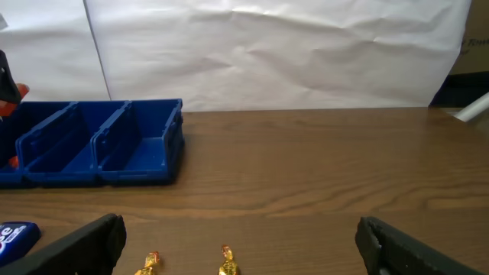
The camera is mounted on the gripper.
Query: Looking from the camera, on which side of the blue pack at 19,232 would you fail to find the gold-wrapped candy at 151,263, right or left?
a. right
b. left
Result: b. left
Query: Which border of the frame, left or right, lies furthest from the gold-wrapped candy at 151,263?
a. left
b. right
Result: b. right
